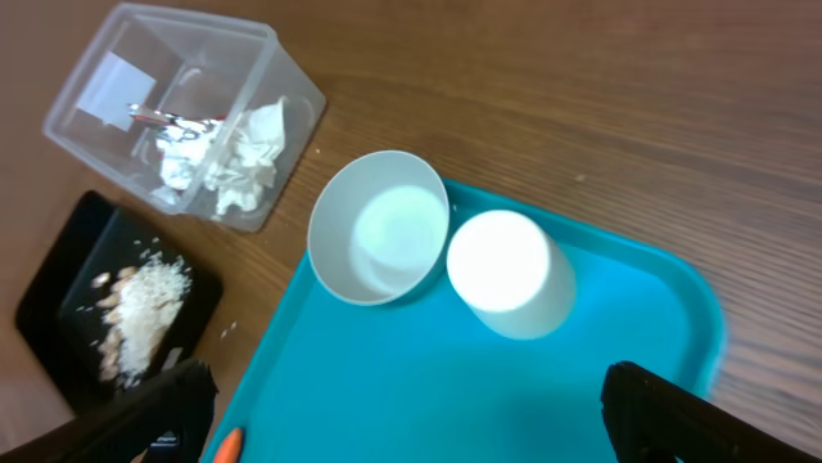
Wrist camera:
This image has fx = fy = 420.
- From this vantage point, how far off is the white cup seen at (511, 277)?
- Close to 21.9cm.
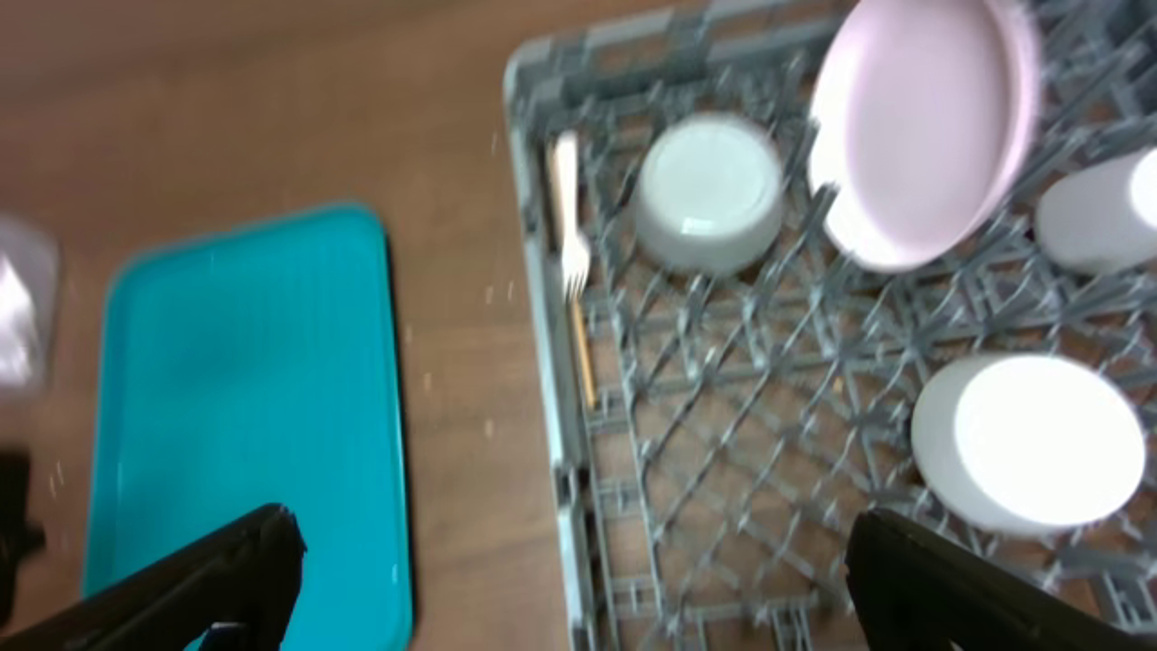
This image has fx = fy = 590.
- From this vantage point, how far off is the white bowl seen at (705, 201)?
- Close to 41.2cm.
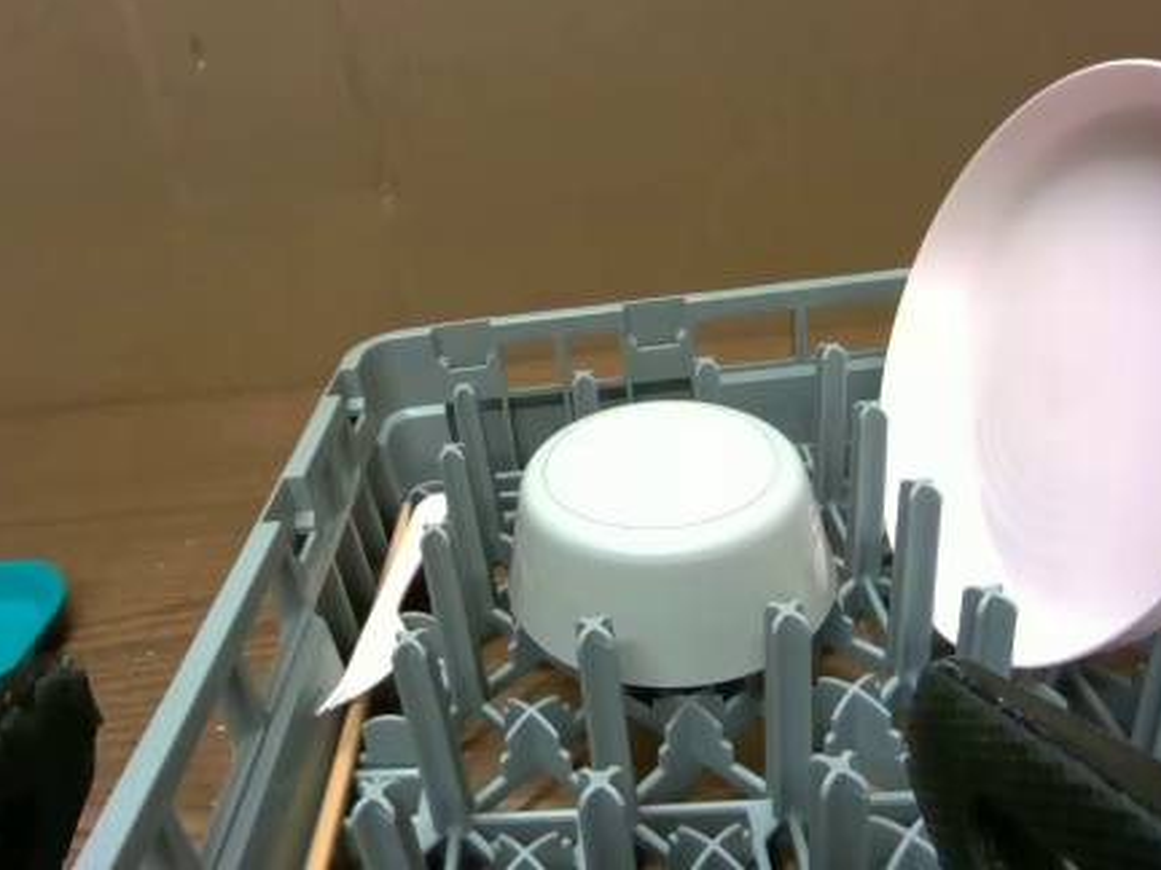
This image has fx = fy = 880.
- From this vantage point, how far off is the pink plate seen at (1108, 358)?
- Close to 26.2cm.
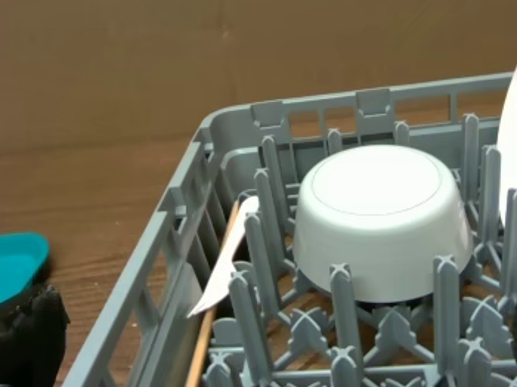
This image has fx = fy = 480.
- From this vantage point, how far off is the white bowl seen at (378, 209)?
- Close to 27.4cm.
